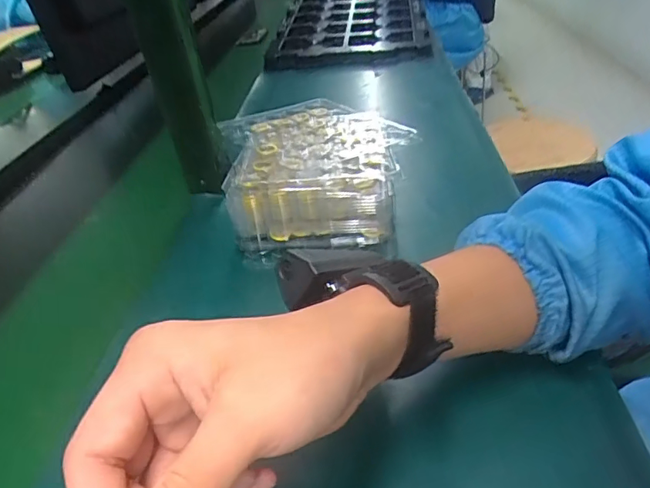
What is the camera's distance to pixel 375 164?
0.45m

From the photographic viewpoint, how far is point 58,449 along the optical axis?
479 mm

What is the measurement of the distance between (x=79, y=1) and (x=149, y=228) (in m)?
0.44

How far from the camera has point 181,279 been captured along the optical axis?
1.728 feet

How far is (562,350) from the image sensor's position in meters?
0.31

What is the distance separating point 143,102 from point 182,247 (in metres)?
0.49

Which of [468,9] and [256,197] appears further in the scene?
[468,9]

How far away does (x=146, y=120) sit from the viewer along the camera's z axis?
0.94 m

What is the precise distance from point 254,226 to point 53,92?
1035mm

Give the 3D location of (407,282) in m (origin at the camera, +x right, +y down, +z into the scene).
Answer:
(0.043, 0.020, 0.258)

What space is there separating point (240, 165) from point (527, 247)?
0.27 meters

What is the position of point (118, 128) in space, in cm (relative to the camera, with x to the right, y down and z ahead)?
(-41.3, -23.0, 98.5)

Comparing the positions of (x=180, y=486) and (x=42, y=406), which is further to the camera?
(x=42, y=406)

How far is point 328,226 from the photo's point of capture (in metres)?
0.45

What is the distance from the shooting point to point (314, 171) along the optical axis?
0.43m

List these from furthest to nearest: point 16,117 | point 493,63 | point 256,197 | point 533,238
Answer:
point 493,63 → point 16,117 → point 256,197 → point 533,238

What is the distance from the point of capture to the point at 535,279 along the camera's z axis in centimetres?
30.1

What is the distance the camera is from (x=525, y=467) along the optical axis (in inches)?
11.12

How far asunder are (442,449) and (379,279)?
116 millimetres

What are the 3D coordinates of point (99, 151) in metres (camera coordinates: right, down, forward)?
(-0.482, -0.197, 1.054)

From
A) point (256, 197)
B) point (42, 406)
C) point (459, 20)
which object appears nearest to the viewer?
point (256, 197)

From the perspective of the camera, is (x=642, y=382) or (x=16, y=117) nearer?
(x=642, y=382)

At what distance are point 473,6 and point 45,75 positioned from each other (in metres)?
1.63
